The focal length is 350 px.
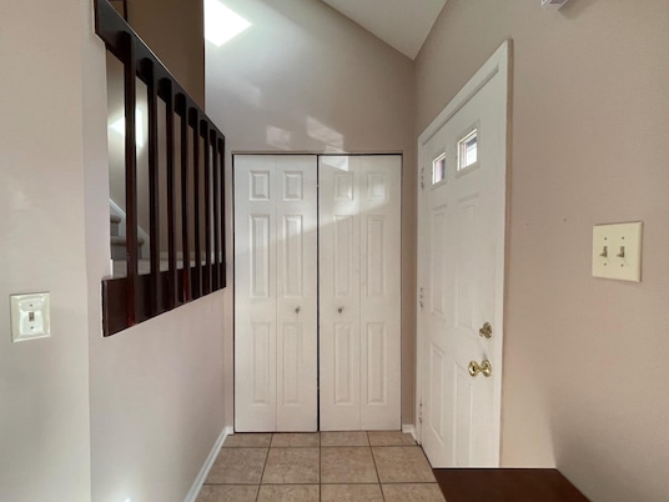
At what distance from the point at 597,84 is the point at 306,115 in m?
1.91

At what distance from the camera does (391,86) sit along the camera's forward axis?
8.11ft

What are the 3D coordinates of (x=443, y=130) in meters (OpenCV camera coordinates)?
(0.59, -0.65, 1.90)

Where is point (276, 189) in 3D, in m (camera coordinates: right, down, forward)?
(-0.42, -0.44, 2.48)

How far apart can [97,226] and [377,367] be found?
6.77ft

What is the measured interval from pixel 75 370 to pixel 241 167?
1790 millimetres

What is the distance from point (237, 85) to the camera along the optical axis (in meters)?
2.43

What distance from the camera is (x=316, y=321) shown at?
8.26 ft

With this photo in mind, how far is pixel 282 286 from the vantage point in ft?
8.22

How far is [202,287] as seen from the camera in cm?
192

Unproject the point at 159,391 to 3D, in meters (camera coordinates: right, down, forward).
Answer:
(-0.74, 0.60, 1.43)

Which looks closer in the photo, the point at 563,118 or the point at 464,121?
the point at 563,118

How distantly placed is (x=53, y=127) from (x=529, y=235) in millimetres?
1396

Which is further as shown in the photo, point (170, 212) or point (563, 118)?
point (170, 212)

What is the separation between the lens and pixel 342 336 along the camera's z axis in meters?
2.54

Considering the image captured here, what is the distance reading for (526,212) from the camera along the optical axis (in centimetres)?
111

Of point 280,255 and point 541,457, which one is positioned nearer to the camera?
point 541,457

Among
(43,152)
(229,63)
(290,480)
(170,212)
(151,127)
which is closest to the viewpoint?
(43,152)

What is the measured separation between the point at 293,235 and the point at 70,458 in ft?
5.79

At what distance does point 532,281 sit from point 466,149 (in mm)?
809

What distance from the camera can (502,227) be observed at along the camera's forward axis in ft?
4.08

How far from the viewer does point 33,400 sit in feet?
2.85

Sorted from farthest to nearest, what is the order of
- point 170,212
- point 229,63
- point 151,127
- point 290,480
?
1. point 229,63
2. point 290,480
3. point 170,212
4. point 151,127
